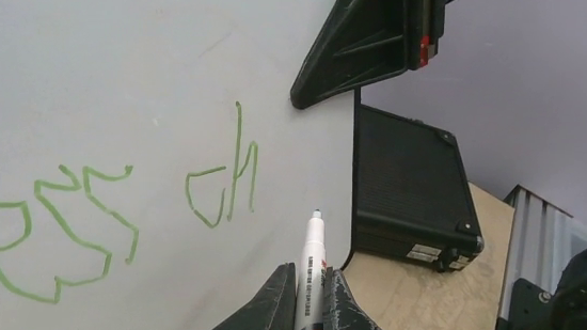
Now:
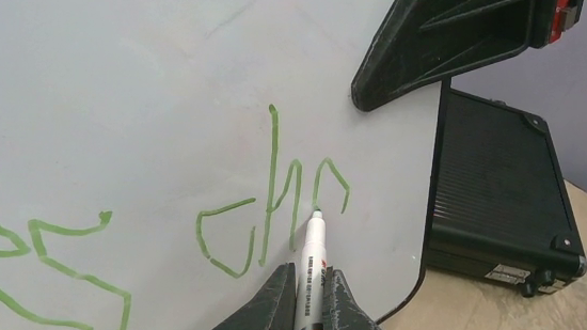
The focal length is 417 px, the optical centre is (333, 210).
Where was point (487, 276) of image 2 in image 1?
[407, 255]
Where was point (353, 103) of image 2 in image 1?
[292, 103]
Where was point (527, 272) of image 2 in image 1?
[438, 250]
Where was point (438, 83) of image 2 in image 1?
[350, 92]
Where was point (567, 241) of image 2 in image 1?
[468, 225]
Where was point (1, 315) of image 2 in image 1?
[57, 234]
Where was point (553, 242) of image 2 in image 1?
[457, 226]
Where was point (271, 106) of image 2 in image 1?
[237, 102]
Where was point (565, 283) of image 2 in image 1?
[468, 259]
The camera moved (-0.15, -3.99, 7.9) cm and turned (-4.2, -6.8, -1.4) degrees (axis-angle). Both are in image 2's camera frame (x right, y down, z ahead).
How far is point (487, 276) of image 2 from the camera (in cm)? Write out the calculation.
Same point in image 1: (407, 255)
Lens distortion: small
Without the rotation = (407, 255) rotated by (4.2, 6.8, 1.4) degrees = (458, 228)
Shift in y = 228 - 276 = -48 px
Pixels from centre = 228 - 210 = 18 px
Depth = (focal length * move down - pixels from centre * move ahead) / shift = (417 * (-3.99) - 18 * 7.9) / (-48) = (-1663.83 - 142.2) / (-48) = -1806.03 / (-48) = 37.6 cm
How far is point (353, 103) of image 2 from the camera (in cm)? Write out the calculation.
Same point in image 1: (292, 103)
Lens distortion: small
Without the rotation = (292, 103) rotated by (4.2, 6.8, 1.4) degrees = (344, 70)
Shift in y = 70 - 103 = -33 px
Pixels from centre = 70 - 210 = -140 px
Depth = (focal length * move down - pixels from centre * move ahead) / shift = (417 * (-3.99) - (-140) * 7.9) / (-33) = (-1663.83 - (-1106)) / (-33) = -557.83 / (-33) = 16.9 cm
